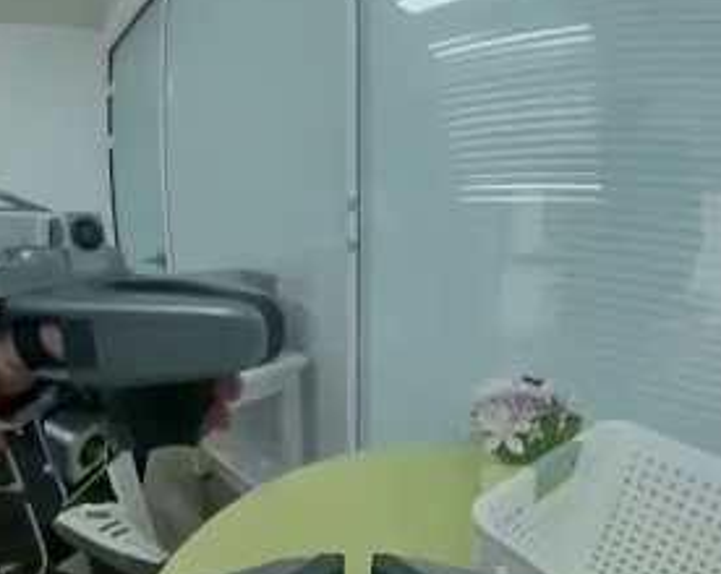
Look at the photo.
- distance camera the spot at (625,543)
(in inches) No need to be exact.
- The spot at (625,543) sits about 13 inches away.
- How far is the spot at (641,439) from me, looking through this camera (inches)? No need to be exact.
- Maybe 14 inches.
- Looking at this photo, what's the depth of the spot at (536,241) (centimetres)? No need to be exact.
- The camera is 69 centimetres from the spot at (536,241).
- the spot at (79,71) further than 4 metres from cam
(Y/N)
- N
